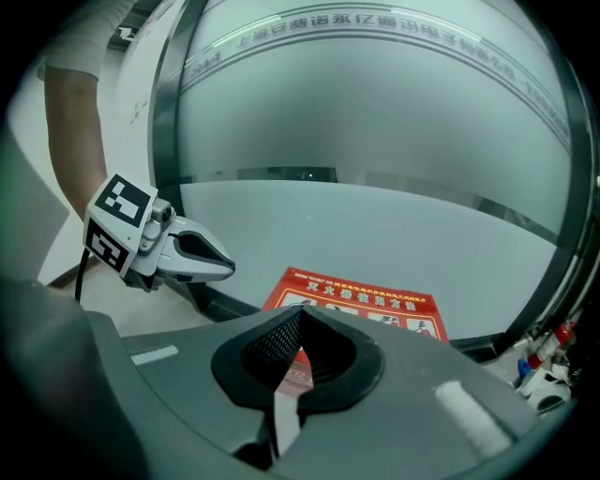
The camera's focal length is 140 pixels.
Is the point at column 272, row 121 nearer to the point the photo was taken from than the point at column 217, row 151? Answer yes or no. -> yes
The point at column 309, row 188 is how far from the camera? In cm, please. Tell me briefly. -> Estimated at 36.4 centimetres.
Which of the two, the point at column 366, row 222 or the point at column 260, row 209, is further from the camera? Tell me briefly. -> The point at column 260, row 209 is more distant.
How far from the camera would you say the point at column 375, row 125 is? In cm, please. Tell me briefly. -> I'd estimate 25.9 centimetres.
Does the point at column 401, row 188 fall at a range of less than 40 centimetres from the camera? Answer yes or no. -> yes
